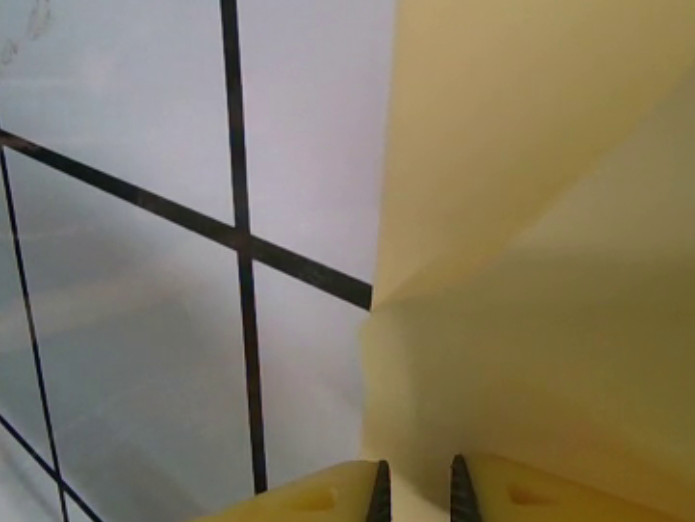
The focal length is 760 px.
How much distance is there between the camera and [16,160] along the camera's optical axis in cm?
18.3

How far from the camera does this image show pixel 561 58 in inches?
2.71

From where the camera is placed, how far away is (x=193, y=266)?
0.133 m

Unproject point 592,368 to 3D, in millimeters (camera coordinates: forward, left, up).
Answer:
(76, -25, -11)

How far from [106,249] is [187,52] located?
0.056 m

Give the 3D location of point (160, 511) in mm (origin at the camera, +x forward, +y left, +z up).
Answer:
(175, 41, -55)

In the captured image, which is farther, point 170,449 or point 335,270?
point 170,449

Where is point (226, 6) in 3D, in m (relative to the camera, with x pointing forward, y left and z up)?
(0.105, 0.017, 0.035)

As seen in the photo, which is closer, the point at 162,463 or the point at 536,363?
the point at 536,363

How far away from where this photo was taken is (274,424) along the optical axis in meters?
0.127

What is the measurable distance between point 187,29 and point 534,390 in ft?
0.239

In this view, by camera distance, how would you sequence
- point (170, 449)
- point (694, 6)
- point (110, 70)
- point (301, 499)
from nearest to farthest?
1. point (694, 6)
2. point (301, 499)
3. point (110, 70)
4. point (170, 449)

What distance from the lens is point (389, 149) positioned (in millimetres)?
89

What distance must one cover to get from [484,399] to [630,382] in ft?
0.065

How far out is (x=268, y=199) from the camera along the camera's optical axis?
111 mm

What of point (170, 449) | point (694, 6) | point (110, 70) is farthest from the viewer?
point (170, 449)

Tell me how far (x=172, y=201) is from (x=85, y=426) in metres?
0.090

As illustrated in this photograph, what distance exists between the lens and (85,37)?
0.457ft

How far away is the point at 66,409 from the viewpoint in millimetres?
204

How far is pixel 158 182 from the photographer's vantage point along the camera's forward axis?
134 mm

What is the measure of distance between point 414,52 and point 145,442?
0.390 feet

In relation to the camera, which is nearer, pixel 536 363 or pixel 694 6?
pixel 694 6
